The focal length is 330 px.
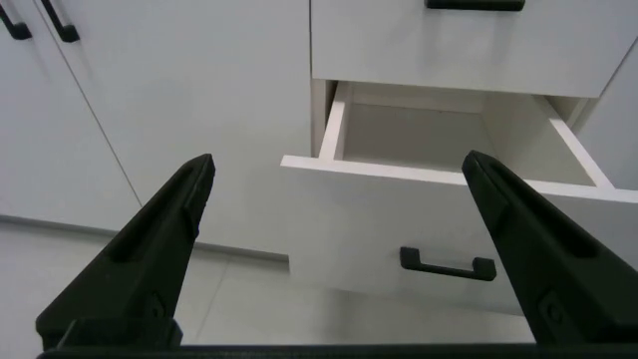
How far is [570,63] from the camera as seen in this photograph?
0.398 meters

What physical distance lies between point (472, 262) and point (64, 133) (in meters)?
0.723

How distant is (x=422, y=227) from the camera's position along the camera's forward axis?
1.117ft

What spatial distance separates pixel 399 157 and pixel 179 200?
1.798 ft

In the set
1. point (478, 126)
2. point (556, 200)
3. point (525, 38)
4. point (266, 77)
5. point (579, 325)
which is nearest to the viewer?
point (579, 325)

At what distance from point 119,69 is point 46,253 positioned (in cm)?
67.1

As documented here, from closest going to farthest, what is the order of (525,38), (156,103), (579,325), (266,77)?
1. (579,325)
2. (525,38)
3. (266,77)
4. (156,103)

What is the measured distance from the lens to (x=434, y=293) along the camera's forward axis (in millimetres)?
423

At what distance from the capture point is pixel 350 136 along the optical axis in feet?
2.112

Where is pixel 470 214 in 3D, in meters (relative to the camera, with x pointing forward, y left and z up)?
(0.317, -0.150, -0.029)

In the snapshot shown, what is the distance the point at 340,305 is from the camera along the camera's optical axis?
74.3cm

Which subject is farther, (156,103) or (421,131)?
(421,131)

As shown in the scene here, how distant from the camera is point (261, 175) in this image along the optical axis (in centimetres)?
59.6

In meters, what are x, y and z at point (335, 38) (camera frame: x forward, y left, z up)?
(0.423, -0.023, 0.192)

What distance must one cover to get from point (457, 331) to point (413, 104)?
0.509 m

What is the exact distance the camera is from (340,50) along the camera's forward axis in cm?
43.3

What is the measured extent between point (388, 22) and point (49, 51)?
517 millimetres

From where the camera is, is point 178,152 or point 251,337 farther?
point 251,337

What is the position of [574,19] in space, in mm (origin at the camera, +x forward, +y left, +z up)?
(369, -296, 191)

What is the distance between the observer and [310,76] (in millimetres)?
462

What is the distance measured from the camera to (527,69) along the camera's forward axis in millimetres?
410

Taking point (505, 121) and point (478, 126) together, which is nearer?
point (505, 121)

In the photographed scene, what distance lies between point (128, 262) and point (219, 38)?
43.9 cm
